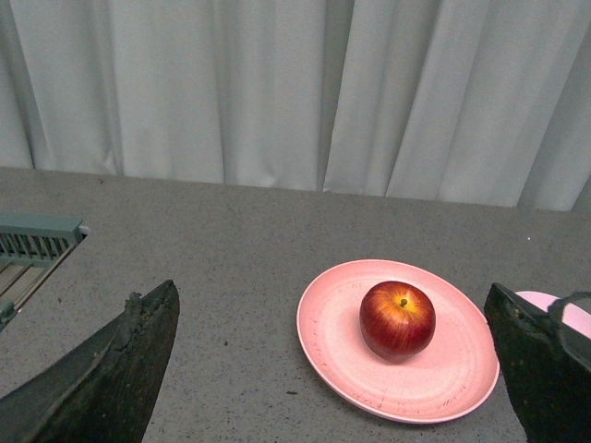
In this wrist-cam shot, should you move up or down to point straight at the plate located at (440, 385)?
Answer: down
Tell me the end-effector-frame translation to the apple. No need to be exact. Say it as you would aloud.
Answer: right by nine centimetres; down by twenty centimetres; forward by twenty centimetres
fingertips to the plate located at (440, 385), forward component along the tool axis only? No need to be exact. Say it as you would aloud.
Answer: seventeen centimetres
